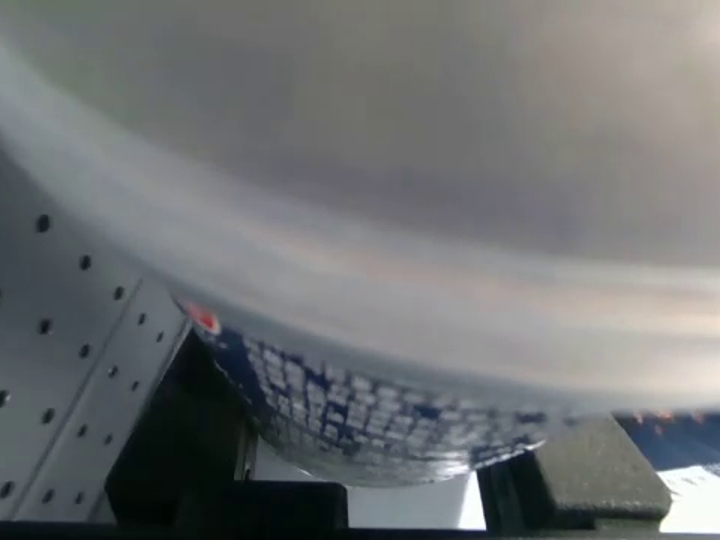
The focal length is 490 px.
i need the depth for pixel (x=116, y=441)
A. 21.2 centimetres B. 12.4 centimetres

A.

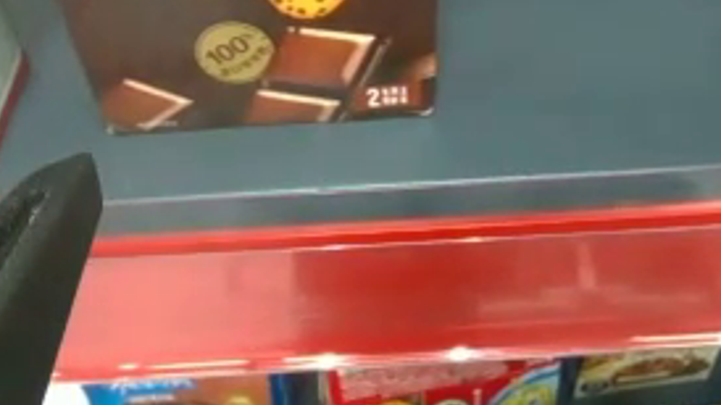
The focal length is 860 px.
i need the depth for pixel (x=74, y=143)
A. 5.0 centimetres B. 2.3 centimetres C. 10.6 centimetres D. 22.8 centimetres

D.

